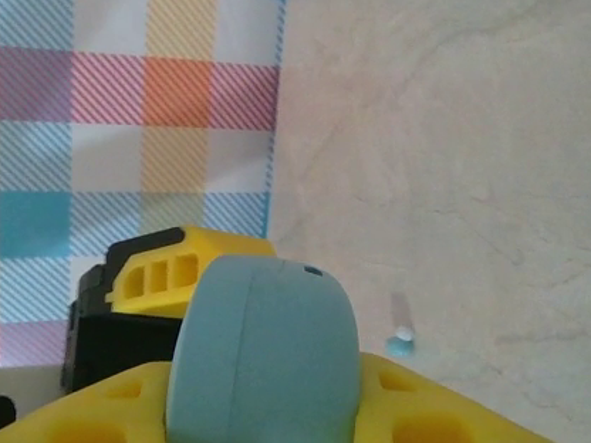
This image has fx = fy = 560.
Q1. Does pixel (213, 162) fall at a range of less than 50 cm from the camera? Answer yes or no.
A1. No

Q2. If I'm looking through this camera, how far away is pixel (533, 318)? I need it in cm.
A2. Estimated at 32.5 cm.

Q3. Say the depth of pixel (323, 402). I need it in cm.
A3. 7.6 cm, roughly.

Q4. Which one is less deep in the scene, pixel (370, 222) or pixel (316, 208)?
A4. That would be pixel (370, 222).

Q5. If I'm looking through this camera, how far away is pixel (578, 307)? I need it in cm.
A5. Looks like 29.7 cm.

